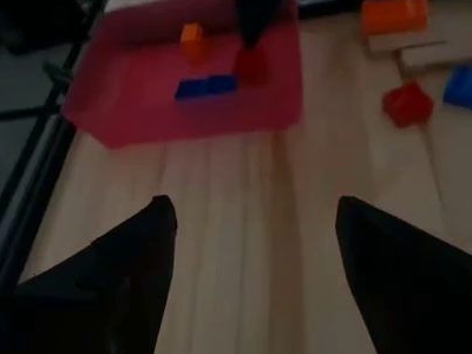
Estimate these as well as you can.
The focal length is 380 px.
Quick one: fingertip distance to the blue brick at column 469, row 83? No need to be exact. Answer in a sentence.
Measured from the fingertips, the blue brick at column 469, row 83 is 13 inches away.
